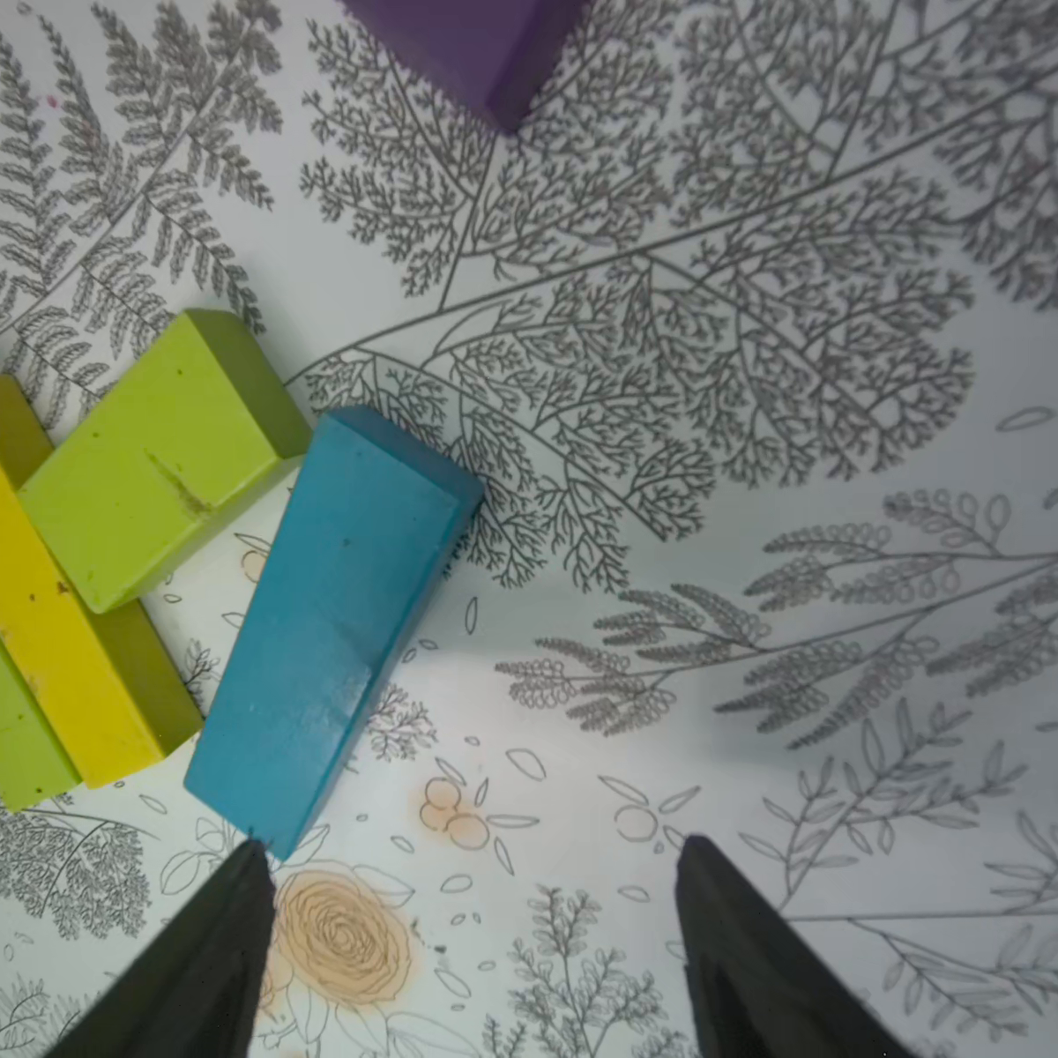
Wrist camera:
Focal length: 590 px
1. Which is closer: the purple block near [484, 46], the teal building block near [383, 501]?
the purple block
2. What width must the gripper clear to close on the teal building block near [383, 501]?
roughly 3.0 cm
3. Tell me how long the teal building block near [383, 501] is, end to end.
roughly 8.8 cm
